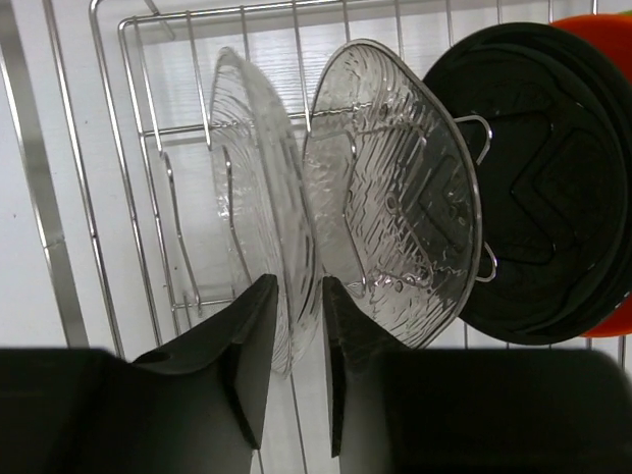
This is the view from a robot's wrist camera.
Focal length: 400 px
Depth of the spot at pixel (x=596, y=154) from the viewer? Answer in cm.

Approx. 15.6 centimetres.

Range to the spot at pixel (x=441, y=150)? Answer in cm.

Approx. 14.8 centimetres.

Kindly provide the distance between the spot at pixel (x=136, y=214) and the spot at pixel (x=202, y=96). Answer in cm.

Approx. 9.0 centimetres.

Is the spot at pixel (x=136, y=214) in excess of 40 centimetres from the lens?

No.

